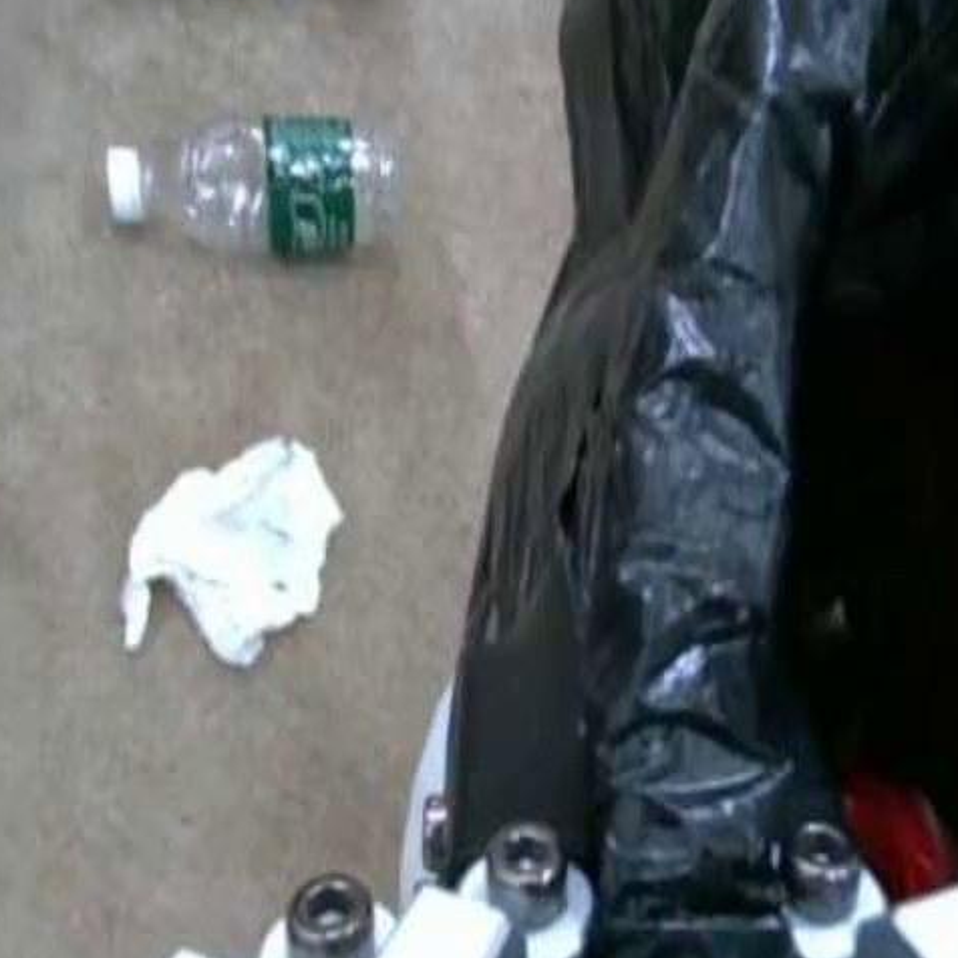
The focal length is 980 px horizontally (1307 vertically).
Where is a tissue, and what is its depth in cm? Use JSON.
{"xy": [234, 546], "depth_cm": 53.0}
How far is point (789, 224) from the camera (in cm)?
11.8
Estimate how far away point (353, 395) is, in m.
0.60
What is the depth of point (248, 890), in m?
0.48
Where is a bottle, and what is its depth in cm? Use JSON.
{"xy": [256, 186], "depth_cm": 58.1}
